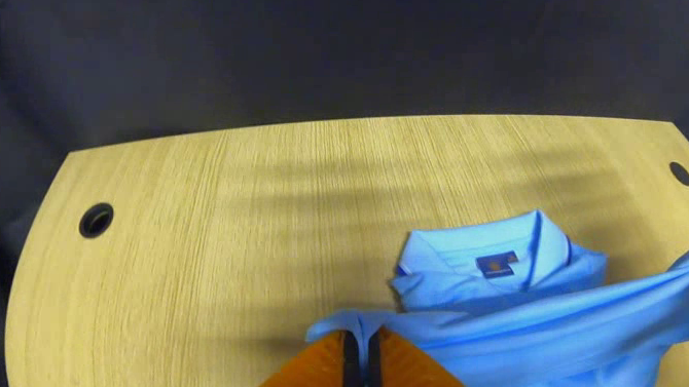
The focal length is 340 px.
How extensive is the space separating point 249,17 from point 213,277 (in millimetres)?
295

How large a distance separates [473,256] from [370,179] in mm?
148

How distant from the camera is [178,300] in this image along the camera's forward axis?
27.7 cm

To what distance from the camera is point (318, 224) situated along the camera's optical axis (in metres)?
0.332

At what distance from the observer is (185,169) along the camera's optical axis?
38.9 cm

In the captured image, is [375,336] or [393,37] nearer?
[375,336]

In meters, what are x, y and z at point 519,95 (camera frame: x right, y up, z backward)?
(0.234, 0.151, -0.381)

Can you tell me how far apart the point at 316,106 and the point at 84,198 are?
362mm

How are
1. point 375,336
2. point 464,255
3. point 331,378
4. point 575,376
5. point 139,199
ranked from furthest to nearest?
point 139,199
point 464,255
point 575,376
point 375,336
point 331,378

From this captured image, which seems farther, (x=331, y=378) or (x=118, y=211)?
(x=118, y=211)

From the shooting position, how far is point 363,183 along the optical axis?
0.364 meters

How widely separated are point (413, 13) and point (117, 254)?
437 mm

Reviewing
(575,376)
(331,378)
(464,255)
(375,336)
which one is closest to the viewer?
(331,378)

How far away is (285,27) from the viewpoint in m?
0.293

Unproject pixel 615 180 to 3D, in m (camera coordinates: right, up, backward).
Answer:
(0.363, 0.021, -0.333)

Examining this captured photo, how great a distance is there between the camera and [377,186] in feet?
1.178

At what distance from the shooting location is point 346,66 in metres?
0.342

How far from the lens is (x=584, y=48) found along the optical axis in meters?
0.296

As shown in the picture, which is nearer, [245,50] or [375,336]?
[375,336]

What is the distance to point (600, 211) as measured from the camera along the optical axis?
30.5 centimetres

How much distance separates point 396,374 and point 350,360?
0.76 inches

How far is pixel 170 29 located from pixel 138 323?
0.343 m

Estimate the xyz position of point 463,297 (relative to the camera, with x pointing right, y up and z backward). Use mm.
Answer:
(101, -102, -258)
